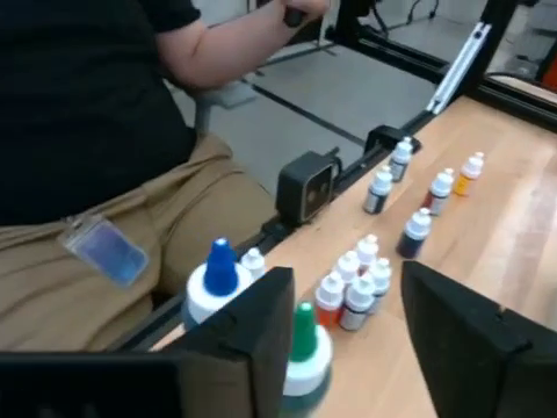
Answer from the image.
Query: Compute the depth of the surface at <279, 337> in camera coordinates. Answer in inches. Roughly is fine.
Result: 3
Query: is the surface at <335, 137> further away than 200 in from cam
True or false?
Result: false
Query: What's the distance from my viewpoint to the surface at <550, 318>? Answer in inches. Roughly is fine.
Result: 11
